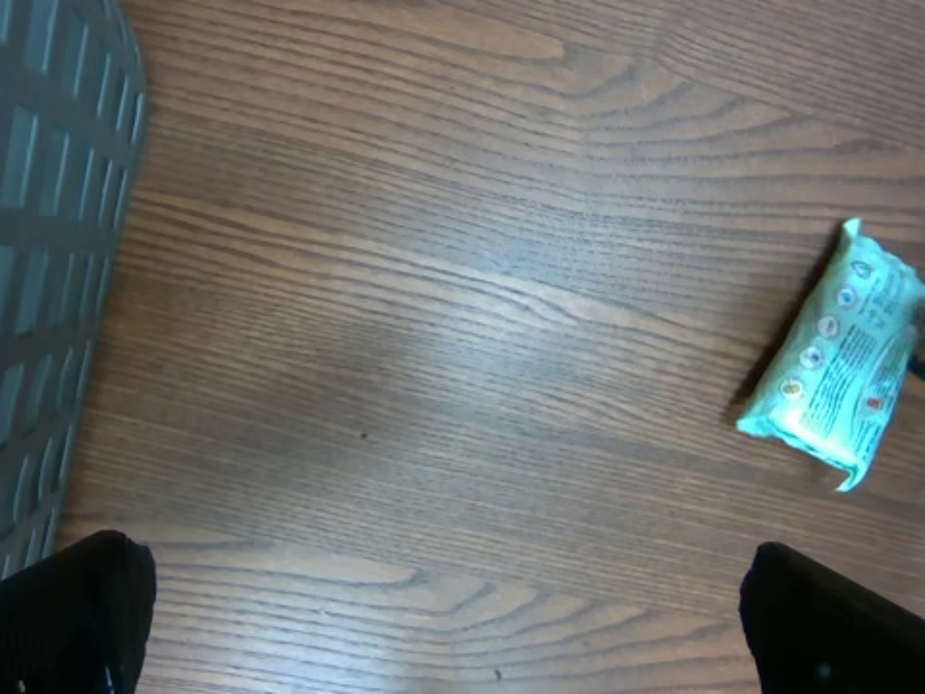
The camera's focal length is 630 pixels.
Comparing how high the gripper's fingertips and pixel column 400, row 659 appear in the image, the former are higher.
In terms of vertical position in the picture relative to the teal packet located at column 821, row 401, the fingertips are further down.
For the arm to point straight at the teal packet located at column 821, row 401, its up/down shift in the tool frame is 9 centimeters down.
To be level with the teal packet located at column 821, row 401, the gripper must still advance 21 centimeters.
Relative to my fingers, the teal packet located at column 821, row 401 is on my right.
